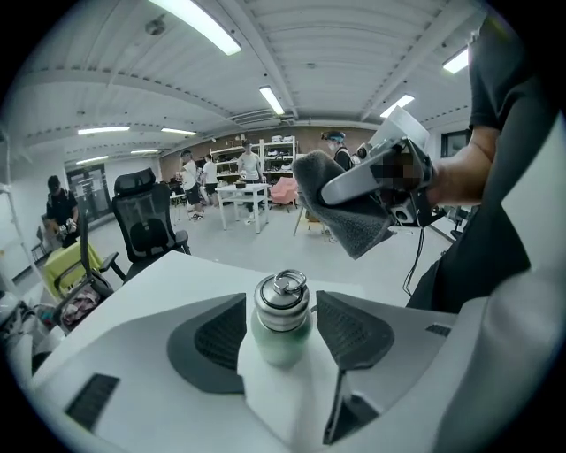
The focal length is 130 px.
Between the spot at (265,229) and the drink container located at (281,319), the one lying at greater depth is the spot at (265,229).
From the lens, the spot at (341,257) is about five feet away.
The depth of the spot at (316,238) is seven feet.
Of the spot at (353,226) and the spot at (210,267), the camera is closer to the spot at (353,226).
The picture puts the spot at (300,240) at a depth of seven feet.
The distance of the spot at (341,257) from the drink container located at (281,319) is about six feet.
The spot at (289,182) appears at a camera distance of twelve feet.
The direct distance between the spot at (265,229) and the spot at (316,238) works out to three feet.
